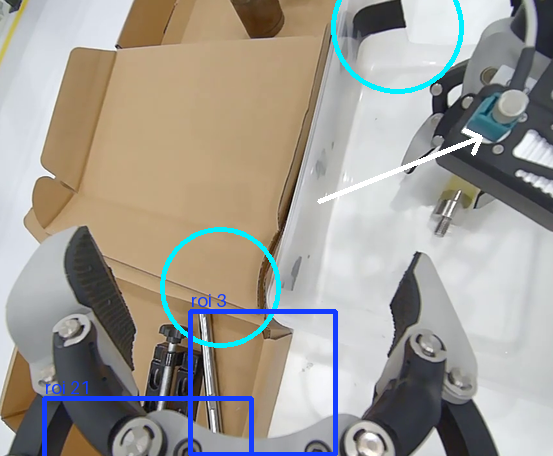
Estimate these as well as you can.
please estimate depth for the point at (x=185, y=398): Around 31 centimeters
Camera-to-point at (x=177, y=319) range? Around 35 centimeters
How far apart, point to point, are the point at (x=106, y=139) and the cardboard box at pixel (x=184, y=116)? Around 12 centimeters
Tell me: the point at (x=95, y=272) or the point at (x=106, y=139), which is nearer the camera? The point at (x=95, y=272)
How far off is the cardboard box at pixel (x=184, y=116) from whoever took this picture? Around 35 centimeters
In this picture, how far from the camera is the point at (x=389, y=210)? Around 31 centimeters
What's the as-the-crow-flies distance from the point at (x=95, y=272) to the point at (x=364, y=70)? Around 34 centimeters
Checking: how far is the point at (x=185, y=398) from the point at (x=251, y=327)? Around 10 centimeters
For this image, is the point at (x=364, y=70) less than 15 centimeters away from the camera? No
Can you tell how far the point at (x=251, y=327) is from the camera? Around 32 centimeters
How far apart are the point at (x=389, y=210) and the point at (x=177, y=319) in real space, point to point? Around 26 centimeters
